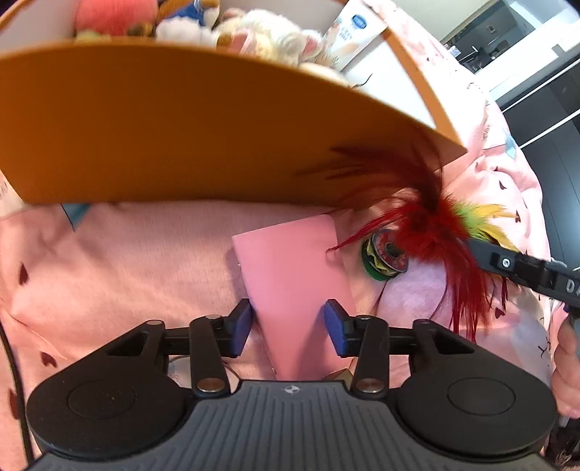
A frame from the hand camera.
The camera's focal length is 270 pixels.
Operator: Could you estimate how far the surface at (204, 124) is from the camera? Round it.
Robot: 10cm.
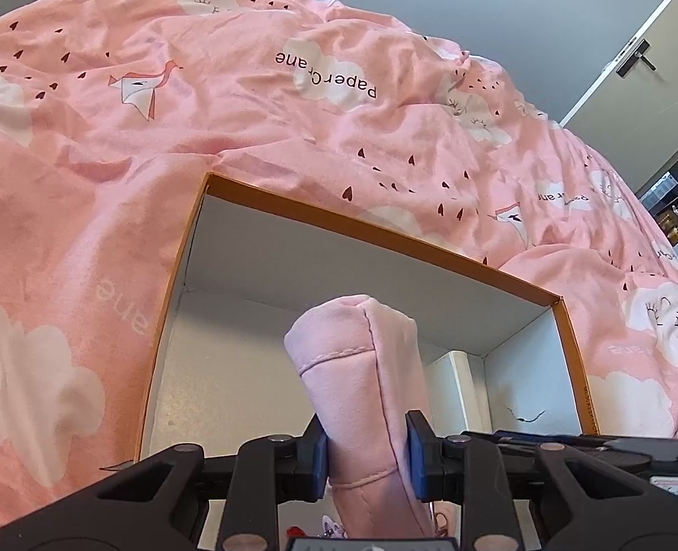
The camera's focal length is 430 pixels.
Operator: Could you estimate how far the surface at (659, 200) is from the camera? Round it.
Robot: 340cm.
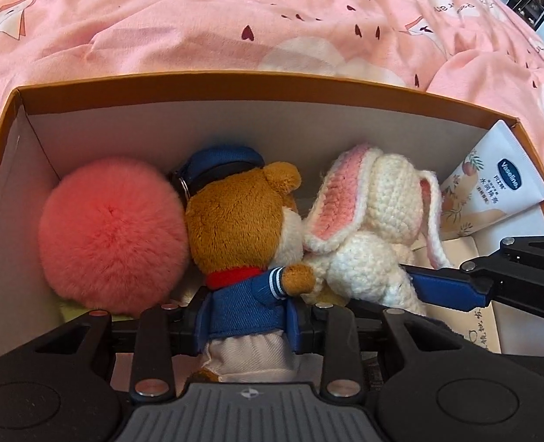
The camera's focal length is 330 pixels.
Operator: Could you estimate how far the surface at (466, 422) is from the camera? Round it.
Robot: 4cm.
